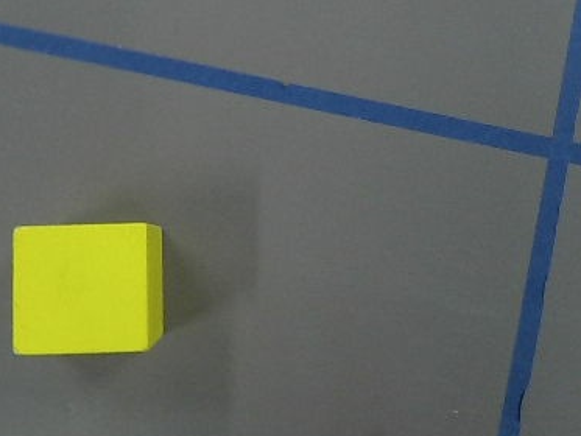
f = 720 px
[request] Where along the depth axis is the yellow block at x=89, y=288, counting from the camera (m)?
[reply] I'd say 0.274 m.
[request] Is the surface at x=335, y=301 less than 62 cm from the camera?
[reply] yes
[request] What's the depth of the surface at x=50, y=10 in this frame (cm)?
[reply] Around 32.6 cm.
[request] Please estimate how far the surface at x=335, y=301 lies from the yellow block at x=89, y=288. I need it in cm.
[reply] Best guess: 11.2 cm.
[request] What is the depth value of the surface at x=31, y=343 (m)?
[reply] The surface at x=31, y=343 sits about 0.272 m away.
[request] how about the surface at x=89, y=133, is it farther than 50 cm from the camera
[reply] no
